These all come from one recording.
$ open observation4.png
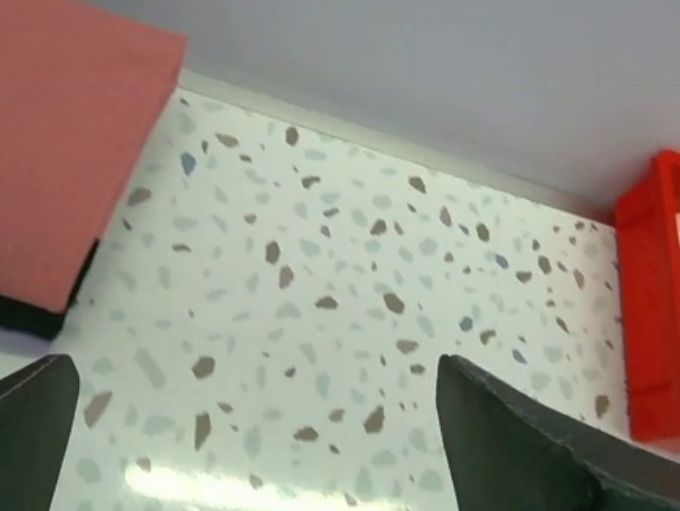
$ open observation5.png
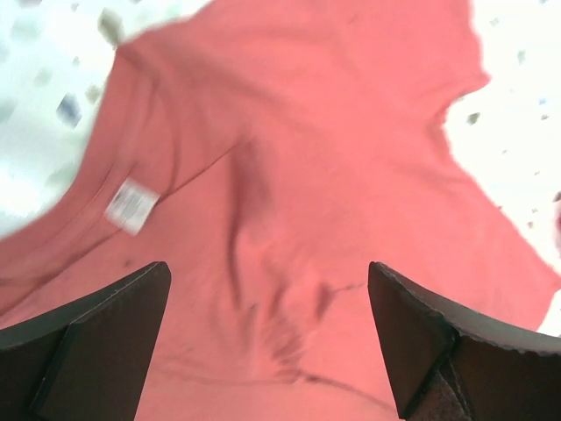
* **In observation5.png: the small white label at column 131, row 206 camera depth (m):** 0.24
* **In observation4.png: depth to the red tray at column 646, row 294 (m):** 0.60
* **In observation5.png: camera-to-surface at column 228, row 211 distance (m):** 0.27
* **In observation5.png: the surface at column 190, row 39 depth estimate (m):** 0.23
